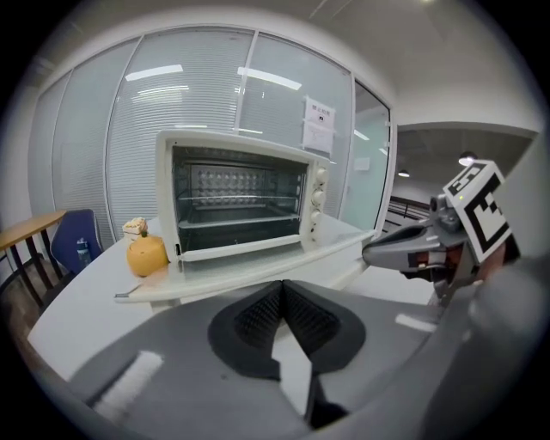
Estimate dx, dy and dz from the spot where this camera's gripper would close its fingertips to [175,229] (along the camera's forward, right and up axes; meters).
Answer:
(0.100, -0.196, 0.034)

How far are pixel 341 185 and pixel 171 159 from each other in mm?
1349

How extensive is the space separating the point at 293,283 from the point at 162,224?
242 mm

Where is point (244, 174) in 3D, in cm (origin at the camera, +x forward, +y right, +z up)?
(46.4, -11.4, 16.9)

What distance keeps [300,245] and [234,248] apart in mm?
204

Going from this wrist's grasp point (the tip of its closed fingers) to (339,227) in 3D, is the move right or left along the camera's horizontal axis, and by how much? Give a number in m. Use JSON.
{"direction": "right", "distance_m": 0.307}

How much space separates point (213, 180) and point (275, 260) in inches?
13.72

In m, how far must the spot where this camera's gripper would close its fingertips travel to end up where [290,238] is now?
0.260

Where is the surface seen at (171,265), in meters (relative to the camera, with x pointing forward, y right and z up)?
(0.225, -0.222, -0.102)

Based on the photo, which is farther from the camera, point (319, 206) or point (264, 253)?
point (319, 206)

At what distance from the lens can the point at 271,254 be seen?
0.330 meters

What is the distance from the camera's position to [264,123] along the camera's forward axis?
2.687ft

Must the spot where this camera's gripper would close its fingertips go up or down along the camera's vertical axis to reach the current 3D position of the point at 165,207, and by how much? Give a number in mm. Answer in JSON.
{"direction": "up", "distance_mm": 73}

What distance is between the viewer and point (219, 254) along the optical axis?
26.4 cm

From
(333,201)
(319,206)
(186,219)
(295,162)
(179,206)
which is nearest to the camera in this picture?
(179,206)

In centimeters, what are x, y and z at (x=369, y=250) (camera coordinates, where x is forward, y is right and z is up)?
(14.9, 12.8, -4.3)

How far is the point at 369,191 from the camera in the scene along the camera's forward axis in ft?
5.584

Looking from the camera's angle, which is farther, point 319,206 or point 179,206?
point 319,206

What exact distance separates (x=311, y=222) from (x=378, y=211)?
1.887 meters

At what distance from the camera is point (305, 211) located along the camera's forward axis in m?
0.362

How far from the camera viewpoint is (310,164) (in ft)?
1.069

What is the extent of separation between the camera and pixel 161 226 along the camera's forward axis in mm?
191

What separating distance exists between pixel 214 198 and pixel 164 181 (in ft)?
0.894

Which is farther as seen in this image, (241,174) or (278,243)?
(241,174)

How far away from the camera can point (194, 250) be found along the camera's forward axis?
256 millimetres

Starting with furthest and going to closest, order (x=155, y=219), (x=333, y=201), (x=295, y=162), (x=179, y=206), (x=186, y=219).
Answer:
(x=333, y=201), (x=155, y=219), (x=295, y=162), (x=186, y=219), (x=179, y=206)

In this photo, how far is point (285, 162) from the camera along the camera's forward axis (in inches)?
13.21
